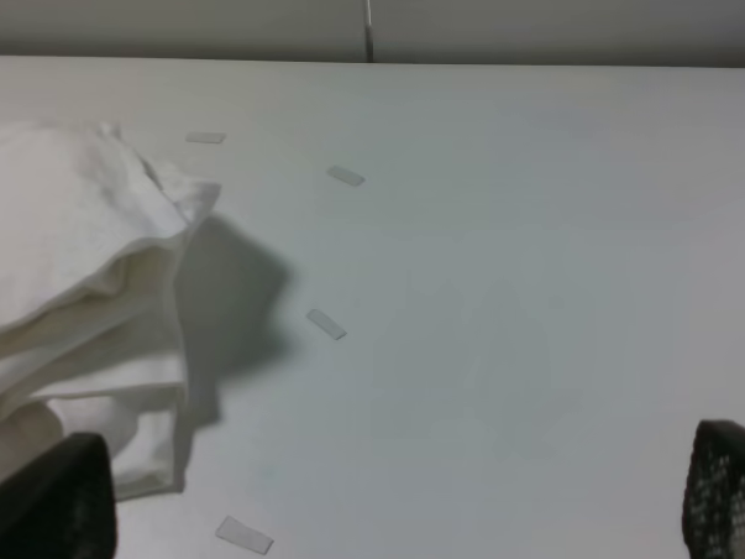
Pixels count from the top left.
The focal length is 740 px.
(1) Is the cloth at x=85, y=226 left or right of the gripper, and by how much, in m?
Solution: left by 0.130 m
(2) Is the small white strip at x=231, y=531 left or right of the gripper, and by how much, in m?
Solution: left by 0.066 m
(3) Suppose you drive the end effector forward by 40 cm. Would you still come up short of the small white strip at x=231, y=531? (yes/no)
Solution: no
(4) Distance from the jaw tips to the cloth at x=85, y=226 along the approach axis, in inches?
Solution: 8.6 in
